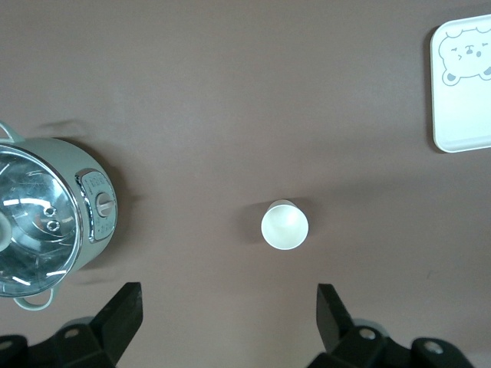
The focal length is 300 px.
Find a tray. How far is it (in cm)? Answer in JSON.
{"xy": [461, 42], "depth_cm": 50.4}
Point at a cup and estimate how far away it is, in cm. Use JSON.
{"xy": [285, 224], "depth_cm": 50.1}
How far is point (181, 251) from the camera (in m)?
0.588
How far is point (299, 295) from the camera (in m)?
0.599
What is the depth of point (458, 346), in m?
0.611
